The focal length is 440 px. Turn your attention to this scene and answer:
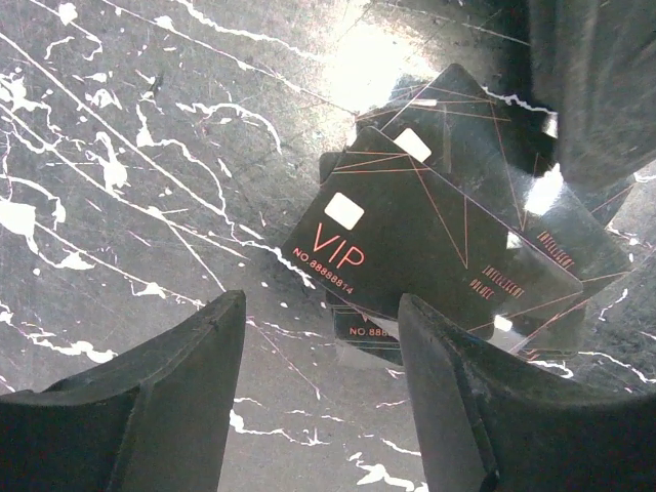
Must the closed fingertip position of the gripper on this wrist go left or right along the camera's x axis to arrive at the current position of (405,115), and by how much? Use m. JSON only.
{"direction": "right", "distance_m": 0.028}

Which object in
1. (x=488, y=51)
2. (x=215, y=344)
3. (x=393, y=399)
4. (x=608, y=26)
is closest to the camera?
(x=608, y=26)

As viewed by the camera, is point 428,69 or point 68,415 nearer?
point 68,415

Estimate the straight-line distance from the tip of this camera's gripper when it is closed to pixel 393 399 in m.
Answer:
0.052

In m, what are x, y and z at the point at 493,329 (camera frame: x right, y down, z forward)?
(0.056, 0.028, 0.150)

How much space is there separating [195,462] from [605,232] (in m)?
0.135

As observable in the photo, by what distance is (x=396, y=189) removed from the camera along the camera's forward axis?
145 mm

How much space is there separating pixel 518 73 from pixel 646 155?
0.174 ft

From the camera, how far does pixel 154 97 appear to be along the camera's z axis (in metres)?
0.156

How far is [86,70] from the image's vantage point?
157 mm

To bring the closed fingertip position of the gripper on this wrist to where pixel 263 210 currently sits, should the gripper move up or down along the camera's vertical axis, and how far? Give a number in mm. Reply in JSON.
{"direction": "up", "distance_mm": 32}

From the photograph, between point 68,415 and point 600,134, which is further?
point 600,134

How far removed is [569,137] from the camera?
0.320 feet

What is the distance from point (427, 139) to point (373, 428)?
0.365 ft

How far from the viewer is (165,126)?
0.157 metres

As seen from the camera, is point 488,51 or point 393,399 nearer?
point 488,51

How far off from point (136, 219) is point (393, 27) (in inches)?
4.47

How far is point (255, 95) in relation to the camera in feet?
0.494

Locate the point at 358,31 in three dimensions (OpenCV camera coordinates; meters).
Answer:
(0.010, -0.068, 0.141)

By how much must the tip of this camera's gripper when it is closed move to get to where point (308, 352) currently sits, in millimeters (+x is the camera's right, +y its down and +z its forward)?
(-5, 22, 21)

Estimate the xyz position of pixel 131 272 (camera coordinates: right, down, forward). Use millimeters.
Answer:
(-77, 10, 173)

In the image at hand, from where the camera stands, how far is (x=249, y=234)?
0.532ft

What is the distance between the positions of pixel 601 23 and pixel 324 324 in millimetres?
123

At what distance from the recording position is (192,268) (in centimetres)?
16.9

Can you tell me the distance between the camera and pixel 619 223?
143 mm

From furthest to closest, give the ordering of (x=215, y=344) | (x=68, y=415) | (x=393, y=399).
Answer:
(x=393, y=399) → (x=215, y=344) → (x=68, y=415)

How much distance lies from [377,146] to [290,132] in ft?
0.100
